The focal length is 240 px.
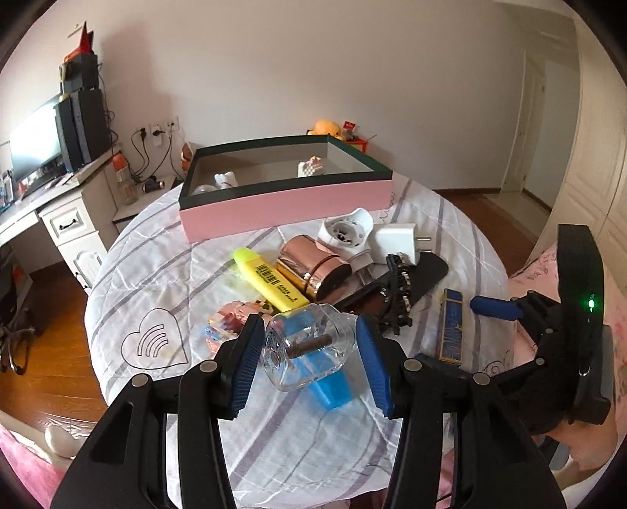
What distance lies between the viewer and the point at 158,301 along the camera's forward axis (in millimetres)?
196

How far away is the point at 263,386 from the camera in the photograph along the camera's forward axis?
5.73 inches

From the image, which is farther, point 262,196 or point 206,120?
point 206,120

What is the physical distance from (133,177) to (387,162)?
1.729m

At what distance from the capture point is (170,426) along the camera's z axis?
11.5 centimetres

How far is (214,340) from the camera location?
6.05 inches

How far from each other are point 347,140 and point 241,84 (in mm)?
701

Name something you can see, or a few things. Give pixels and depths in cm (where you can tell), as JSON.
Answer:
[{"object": "clear glass bottle", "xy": [306, 349]}, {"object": "pink box", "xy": [286, 204], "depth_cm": 28.5}]

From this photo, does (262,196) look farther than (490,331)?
Yes

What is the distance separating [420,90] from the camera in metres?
1.331

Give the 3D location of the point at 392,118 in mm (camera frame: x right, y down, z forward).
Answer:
(606, -991, 1433)

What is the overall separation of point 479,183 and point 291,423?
3000mm

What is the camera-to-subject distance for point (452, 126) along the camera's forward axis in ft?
5.259

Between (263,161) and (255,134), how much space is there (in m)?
0.956

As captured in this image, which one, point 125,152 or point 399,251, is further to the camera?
point 125,152

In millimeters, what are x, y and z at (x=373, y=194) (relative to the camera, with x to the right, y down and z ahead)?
(91, -87, 317)

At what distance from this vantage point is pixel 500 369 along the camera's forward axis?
0.142 meters

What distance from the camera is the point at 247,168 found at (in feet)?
1.465
